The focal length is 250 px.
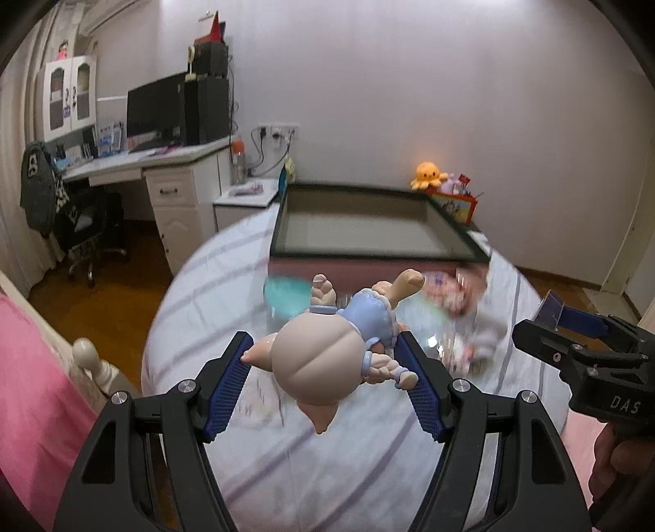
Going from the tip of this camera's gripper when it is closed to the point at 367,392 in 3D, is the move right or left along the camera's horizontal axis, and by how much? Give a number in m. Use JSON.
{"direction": "right", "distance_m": 0.038}

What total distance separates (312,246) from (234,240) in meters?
0.12

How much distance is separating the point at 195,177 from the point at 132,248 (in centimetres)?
106.8

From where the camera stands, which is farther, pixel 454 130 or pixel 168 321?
pixel 454 130

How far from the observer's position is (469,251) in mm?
319

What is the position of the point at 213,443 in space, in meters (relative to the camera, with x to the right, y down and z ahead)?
(-0.080, 0.130, 0.141)

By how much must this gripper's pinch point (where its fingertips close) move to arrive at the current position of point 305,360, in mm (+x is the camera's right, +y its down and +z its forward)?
(-5, -3, -48)

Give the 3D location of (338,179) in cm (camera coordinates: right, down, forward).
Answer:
(10.4, -52.6, 142.1)

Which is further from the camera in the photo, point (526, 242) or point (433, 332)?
point (526, 242)

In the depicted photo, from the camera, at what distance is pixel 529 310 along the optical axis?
0.895ft

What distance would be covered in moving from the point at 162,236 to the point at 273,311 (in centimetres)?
124.1

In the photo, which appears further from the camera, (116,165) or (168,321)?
(116,165)

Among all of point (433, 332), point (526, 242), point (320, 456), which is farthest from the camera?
point (526, 242)

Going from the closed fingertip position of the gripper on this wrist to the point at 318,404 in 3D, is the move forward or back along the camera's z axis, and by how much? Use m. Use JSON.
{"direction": "back", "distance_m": 0.044}

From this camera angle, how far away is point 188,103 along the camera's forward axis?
0.91m

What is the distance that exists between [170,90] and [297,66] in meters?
0.75

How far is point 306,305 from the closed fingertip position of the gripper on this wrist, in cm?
9.6

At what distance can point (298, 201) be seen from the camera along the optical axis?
45.2 centimetres

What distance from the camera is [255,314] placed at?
253 mm

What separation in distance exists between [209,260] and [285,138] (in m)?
1.22

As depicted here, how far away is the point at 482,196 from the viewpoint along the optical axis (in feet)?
4.40

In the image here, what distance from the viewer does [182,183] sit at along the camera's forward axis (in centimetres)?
96.5

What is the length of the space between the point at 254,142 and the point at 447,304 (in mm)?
1446

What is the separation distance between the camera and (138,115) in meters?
1.07

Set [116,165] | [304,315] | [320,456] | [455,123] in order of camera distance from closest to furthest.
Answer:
[304,315]
[320,456]
[116,165]
[455,123]

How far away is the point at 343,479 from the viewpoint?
0.423 feet

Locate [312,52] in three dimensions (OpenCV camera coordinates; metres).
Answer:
(-0.046, -1.170, 0.984)
